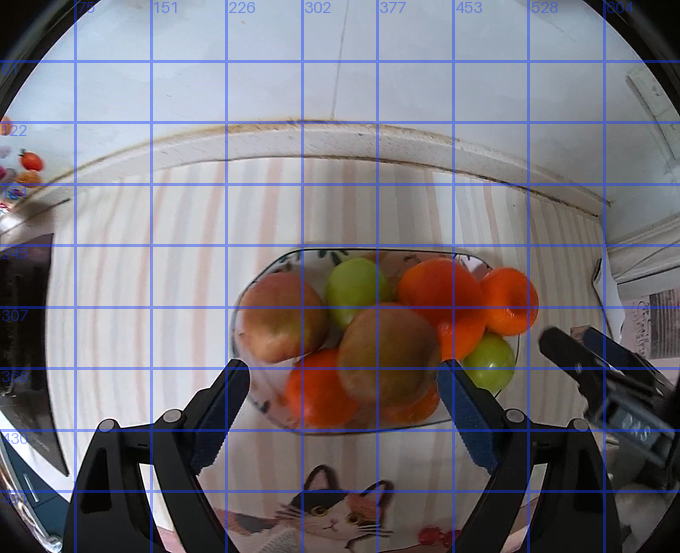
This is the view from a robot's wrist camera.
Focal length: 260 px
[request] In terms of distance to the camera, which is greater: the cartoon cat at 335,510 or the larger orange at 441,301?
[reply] The farther one is the cartoon cat.
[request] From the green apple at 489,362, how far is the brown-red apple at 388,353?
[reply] Around 120 mm, point to point.
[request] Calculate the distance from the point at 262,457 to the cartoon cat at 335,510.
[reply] I'd say 100 mm.
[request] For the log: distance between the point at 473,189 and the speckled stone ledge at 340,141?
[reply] About 173 mm apart.
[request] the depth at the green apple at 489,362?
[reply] Roughly 188 mm from the viewpoint.
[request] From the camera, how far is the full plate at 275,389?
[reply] The full plate at 275,389 sits about 206 mm away.
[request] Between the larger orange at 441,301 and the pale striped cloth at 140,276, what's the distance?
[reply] Around 293 mm, point to point.
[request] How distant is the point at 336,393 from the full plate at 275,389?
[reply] Close to 67 mm.
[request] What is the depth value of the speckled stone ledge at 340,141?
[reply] 241 mm or so.
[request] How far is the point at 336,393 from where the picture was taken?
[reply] Its depth is about 168 mm.
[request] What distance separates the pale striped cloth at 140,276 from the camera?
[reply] Close to 222 mm.
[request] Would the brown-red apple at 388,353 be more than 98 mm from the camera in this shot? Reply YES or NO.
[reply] YES
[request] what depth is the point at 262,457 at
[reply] It's about 206 mm away.
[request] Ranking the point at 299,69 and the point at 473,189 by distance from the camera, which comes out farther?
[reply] The point at 473,189 is farther.
